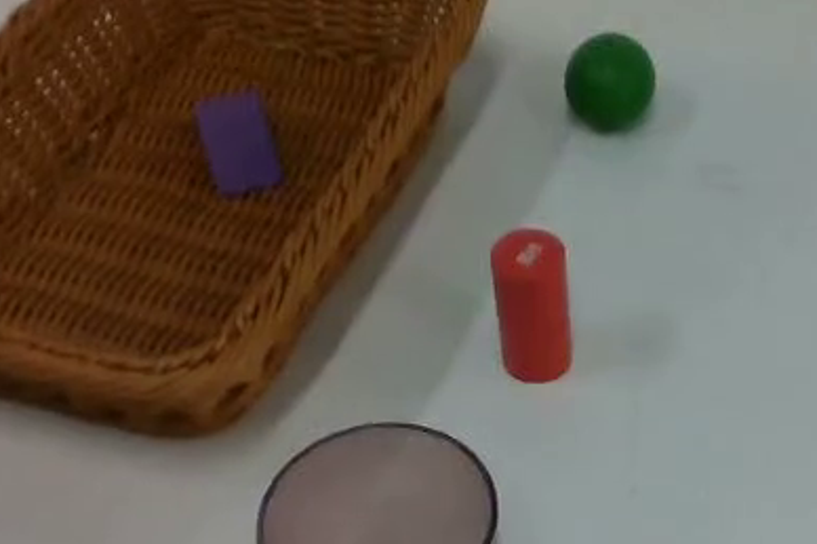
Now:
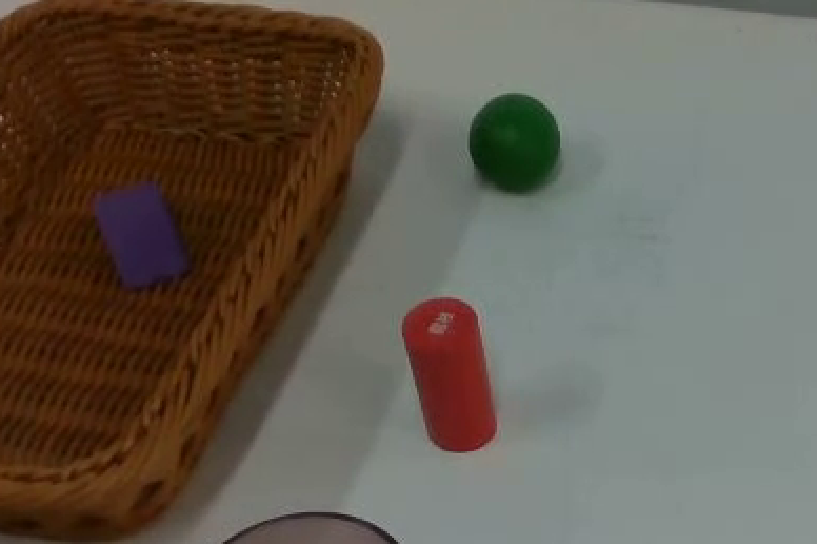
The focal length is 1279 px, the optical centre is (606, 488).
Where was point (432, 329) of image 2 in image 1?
[520, 259]
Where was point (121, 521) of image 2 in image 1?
[203, 420]
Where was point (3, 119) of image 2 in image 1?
[110, 17]
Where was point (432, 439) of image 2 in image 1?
[507, 368]
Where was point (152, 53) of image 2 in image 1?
out of view
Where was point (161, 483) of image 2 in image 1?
[245, 386]
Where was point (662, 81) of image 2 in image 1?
[760, 33]
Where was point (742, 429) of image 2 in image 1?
[812, 385]
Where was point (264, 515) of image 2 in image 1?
[340, 427]
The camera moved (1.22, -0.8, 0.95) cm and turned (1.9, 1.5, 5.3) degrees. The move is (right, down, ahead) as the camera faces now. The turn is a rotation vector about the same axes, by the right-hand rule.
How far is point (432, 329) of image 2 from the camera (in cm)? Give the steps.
Match in image 1: (520, 259)
Lens distortion: small
With the camera's turn undone = (520, 259) rotated by (-1.9, -1.5, -5.3) degrees = (468, 312)
Disparity in x = 468 − 432 = 36 px
Pixels from centre = 468 − 606 = -138 px
Depth = (focal length × move right − pixels from centre × move ahead) / disparity = (1279 × 1.22 − (-138) × 0.95) / 36 = (1560.38 − (-131.1)) / 36 = 1691.48 / 36 = 47.0 cm
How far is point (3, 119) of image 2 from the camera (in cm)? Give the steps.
Match in image 1: (110, 17)
Lens distortion: small
With the camera's turn undone = (110, 17) rotated by (-1.9, -1.5, -5.3) degrees = (37, 109)
Disparity in x = 37 − 3 = 34 px
Pixels from centre = 37 − 606 = -569 px
Depth = (focal length × move right − pixels from centre × move ahead) / disparity = (1279 × 1.22 − (-569) × 0.95) / 34 = (1560.38 − (-540.55)) / 34 = 2100.93 / 34 = 61.8 cm
